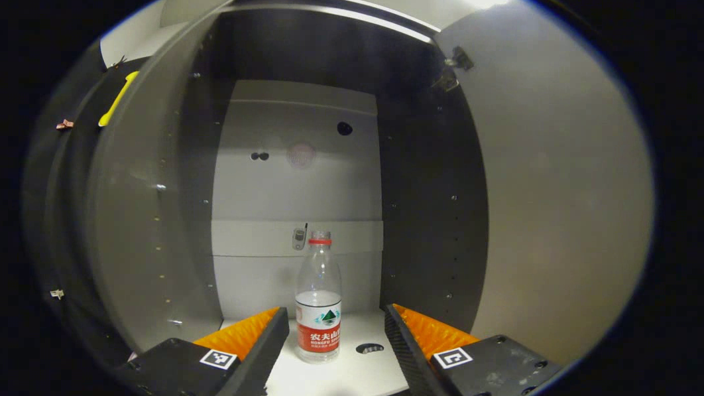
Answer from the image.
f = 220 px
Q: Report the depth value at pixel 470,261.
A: ~9.2 inches
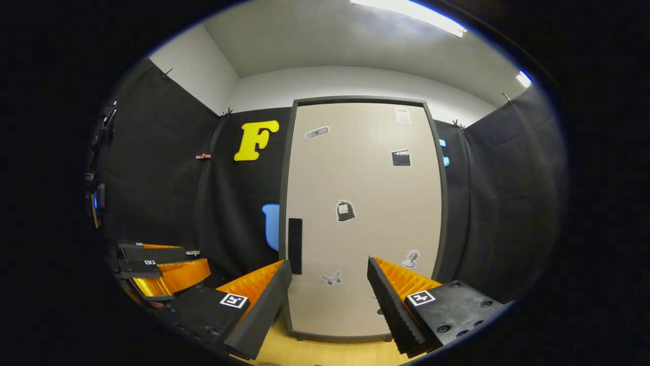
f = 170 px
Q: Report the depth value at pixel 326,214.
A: ~13.7 inches
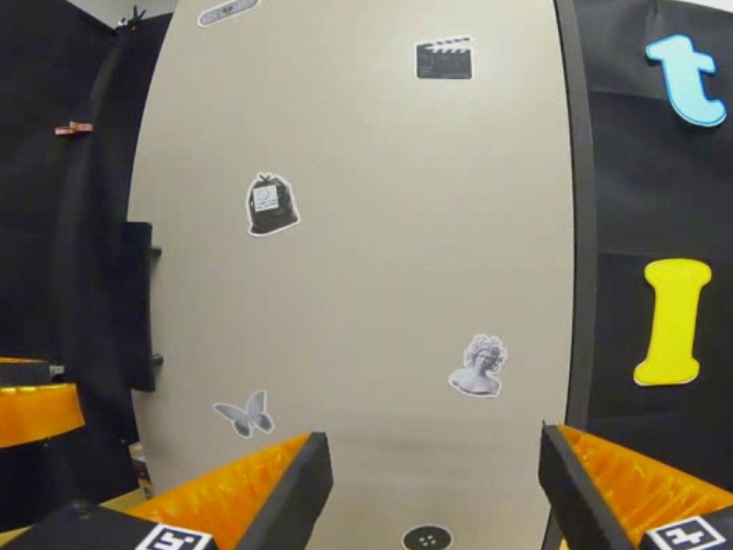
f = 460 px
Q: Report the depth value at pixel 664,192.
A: ~28.7 inches
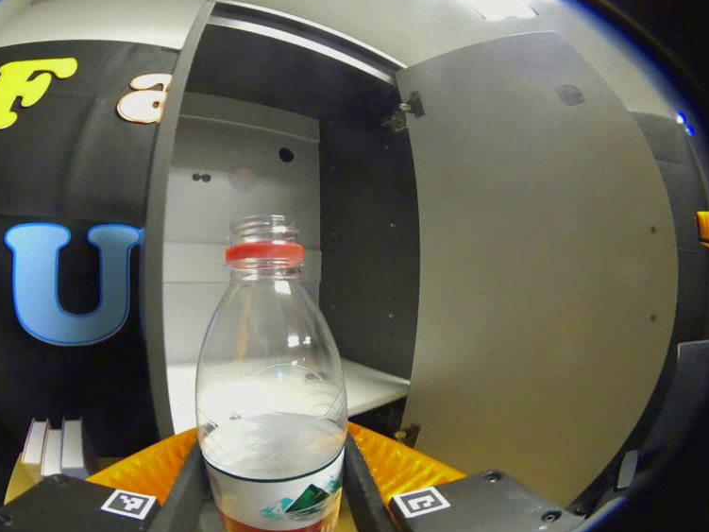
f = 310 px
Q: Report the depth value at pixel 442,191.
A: ~16.4 inches
